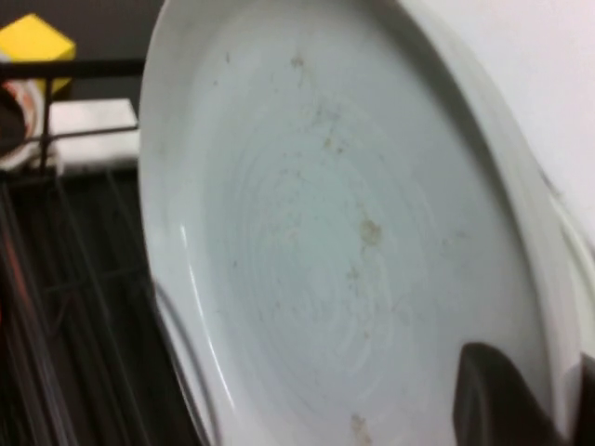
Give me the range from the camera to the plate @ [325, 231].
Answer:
The depth is 7.3 in.
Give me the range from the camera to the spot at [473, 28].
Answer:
The depth is 16.3 in.
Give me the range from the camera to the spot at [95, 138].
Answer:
The depth is 13.9 in.
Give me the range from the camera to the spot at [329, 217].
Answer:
The depth is 7.2 in.
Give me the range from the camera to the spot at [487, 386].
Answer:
The depth is 3.7 in.
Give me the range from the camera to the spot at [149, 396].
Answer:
The depth is 11.9 in.
